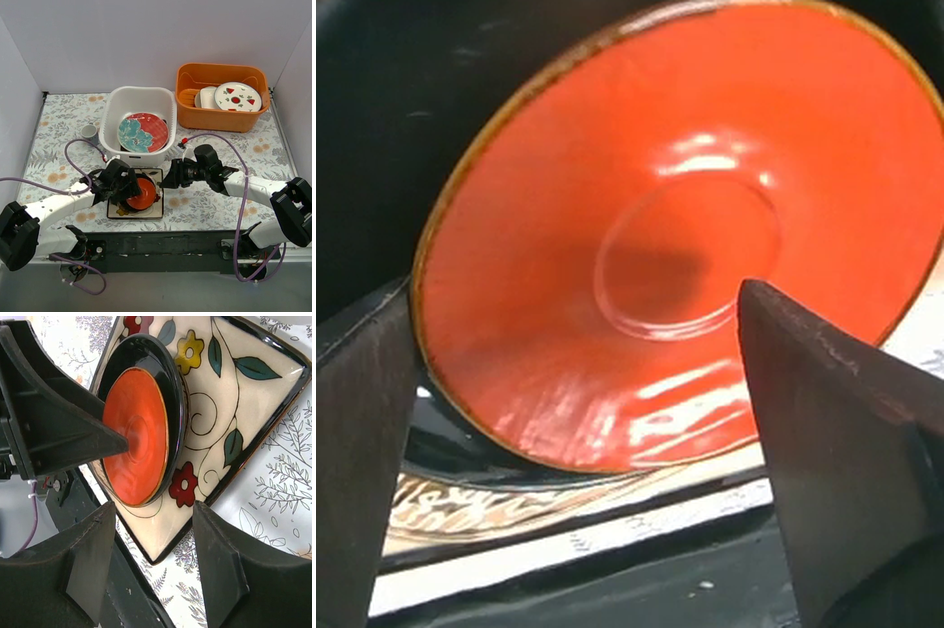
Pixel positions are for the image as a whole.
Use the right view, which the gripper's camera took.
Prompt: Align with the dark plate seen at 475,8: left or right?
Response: left

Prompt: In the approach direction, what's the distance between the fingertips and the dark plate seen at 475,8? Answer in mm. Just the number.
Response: 19

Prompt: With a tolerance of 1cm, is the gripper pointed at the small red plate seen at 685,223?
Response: no

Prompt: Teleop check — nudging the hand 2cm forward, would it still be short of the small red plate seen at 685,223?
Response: no

